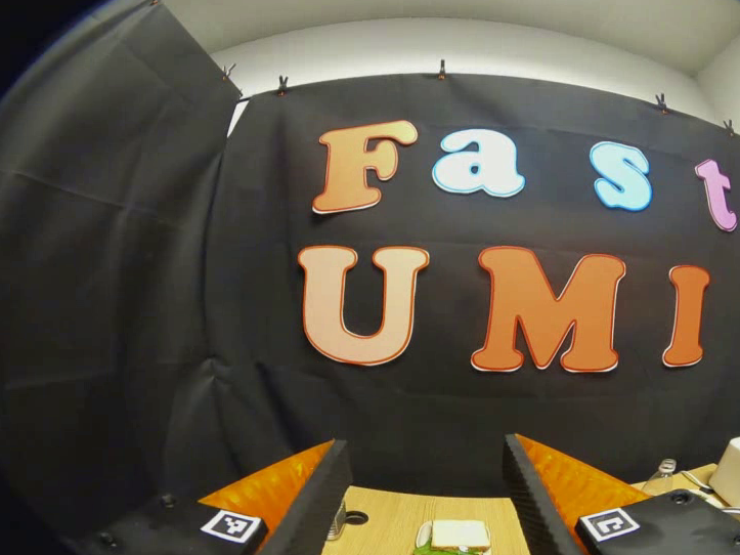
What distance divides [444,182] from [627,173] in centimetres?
50.1

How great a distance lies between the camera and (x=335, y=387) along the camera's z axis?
2.361 ft

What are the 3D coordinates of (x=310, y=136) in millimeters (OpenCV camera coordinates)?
(-193, -485, 905)

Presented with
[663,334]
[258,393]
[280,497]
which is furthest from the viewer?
[258,393]

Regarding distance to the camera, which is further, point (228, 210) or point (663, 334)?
point (228, 210)

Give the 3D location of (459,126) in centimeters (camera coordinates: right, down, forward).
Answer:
(22.4, -47.1, 78.0)

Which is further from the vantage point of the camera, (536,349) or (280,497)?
(536,349)

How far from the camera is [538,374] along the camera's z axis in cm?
60.1

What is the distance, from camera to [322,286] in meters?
0.772

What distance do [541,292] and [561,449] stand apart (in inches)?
16.70

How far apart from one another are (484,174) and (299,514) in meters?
0.804

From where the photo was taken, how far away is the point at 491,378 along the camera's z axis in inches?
24.70

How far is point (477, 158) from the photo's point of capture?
74.0 cm

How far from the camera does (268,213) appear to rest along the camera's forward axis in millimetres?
868

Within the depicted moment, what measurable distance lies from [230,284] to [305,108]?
685mm

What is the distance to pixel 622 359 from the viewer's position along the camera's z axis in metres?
0.551

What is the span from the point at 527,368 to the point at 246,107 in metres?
1.305

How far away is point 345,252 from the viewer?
0.772 meters

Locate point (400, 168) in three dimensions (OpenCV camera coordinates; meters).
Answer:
(0.070, -0.316, 0.789)

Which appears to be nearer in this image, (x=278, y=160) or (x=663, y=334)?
(x=663, y=334)

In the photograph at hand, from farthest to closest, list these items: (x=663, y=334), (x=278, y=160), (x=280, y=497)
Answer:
(x=278, y=160)
(x=663, y=334)
(x=280, y=497)

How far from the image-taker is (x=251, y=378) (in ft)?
2.591

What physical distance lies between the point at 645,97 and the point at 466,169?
878mm
